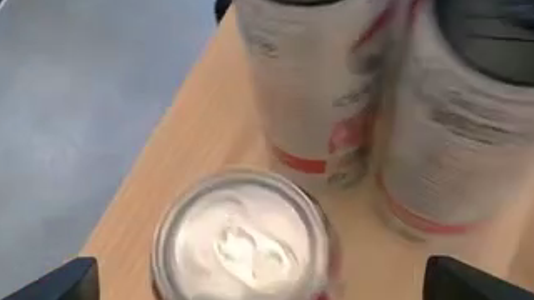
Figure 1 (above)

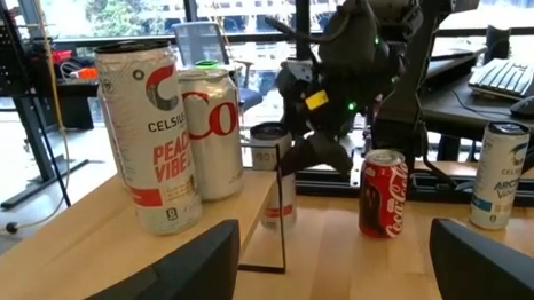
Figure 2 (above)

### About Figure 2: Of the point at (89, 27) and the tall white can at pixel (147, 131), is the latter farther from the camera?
no

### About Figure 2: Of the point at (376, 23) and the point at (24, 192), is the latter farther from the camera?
yes

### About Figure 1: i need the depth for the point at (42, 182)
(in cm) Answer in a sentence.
The distance from the camera to the point at (42, 182) is 143.8cm.

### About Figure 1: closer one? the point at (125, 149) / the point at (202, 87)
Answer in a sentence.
Looking at the point at (125, 149) and the point at (202, 87), the camera sits closer to the point at (202, 87).

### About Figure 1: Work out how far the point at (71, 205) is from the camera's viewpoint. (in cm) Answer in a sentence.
From the lens, the point at (71, 205) is about 140.3cm away.

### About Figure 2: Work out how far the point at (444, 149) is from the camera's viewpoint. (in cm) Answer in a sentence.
By my estimate, the point at (444, 149) is 92.8cm from the camera.

